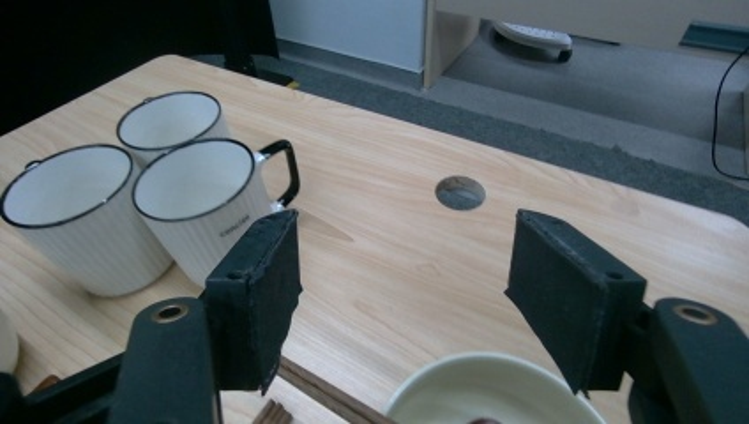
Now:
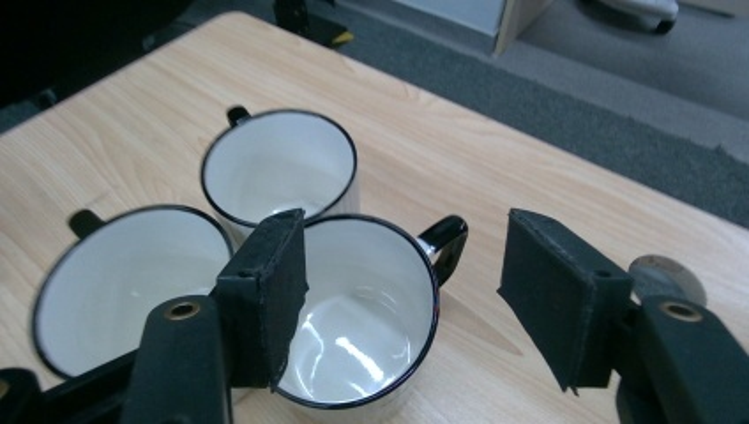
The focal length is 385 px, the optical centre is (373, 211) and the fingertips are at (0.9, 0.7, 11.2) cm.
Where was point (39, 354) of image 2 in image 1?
[8, 221]
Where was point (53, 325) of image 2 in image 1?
[15, 212]
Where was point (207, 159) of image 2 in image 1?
[122, 121]
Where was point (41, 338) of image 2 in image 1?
[8, 215]
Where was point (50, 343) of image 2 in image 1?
[15, 216]
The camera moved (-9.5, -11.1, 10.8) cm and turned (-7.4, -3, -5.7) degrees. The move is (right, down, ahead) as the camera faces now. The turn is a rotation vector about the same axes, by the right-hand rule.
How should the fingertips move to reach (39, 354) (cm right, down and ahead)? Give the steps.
In image 1: (8, 221)
Lens distortion: small
With the camera's turn undone = (8, 221) rotated by (7.4, 3, 5.7) degrees = (44, 138)
Disparity in y = 138 − 354 = -216 px
Pixels from centre = 138 − 211 = -73 px
Depth = (focal length × move down − pixels from centre × move ahead) / disparity = (385 × (-11.1) − (-73) × 10.8) / (-216) = (-4273.5 − (-788.4)) / (-216) = -3485.1 / (-216) = 16.1 cm
Right of the camera = (x − centre x) × depth / focal length = (39 − 373) × 16.1 / 385 = -14.0 cm
Down from the camera = (y − centre y) × depth / focal length = (354 − 211) × 16.1 / 385 = 6.0 cm
Offset = (right, down, depth) − fingertips = (-14.0, 6.0, 16.1) − (0.9, 0.7, 11.2) = (-14.9, 5.3, 4.9) cm
Would the fingertips close on that exact spot? no
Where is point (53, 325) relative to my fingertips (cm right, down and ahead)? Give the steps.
In image 1: (15, 212)
Lens distortion: small
With the camera's turn undone = (15, 212) rotated by (7.4, 3, 5.7) degrees = (50, 130)
Disparity in y = 130 − 325 = -195 px
Pixels from centre = 130 − 211 = -81 px
Depth = (focal length × move down − pixels from centre × move ahead) / disparity = (385 × (-11.1) − (-81) × 10.8) / (-195) = (-4273.5 − (-874.8)) / (-195) = -3398.7 / (-195) = 17.4 cm
Right of the camera = (x − centre x) × depth / focal length = (53 − 373) × 17.4 / 385 = -14.5 cm
Down from the camera = (y − centre y) × depth / focal length = (325 − 211) × 17.4 / 385 = 5.2 cm
Offset = (right, down, depth) − fingertips = (-14.5, 5.2, 17.4) − (0.9, 0.7, 11.2) = (-15.4, 4.5, 6.2) cm
Would the fingertips close on that exact spot? no
